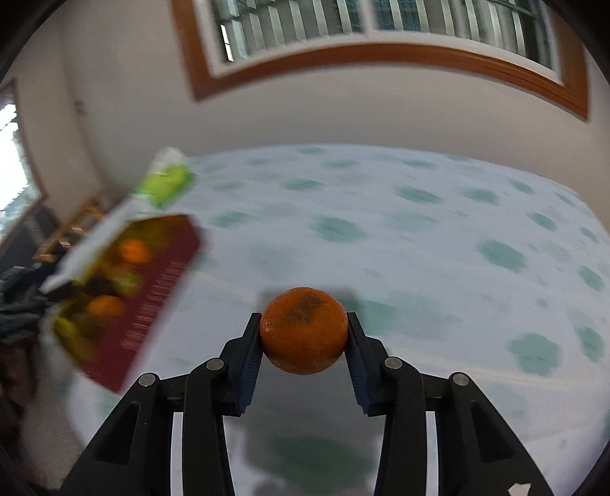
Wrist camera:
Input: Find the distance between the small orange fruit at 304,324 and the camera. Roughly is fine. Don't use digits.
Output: Four inches
